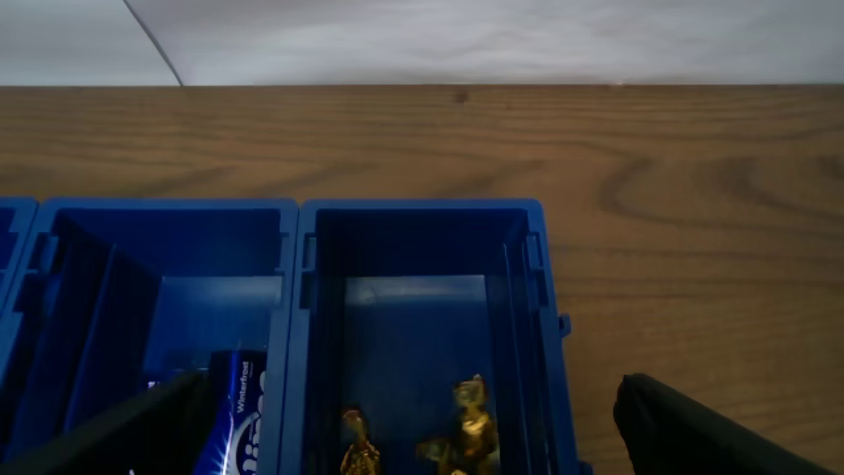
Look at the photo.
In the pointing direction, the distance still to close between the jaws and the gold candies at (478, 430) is 0.067 meters.
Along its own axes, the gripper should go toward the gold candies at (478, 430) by 0.027 meters to the right and 0.105 meters down.
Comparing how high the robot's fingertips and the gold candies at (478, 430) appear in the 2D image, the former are higher.
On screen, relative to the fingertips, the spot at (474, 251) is higher.
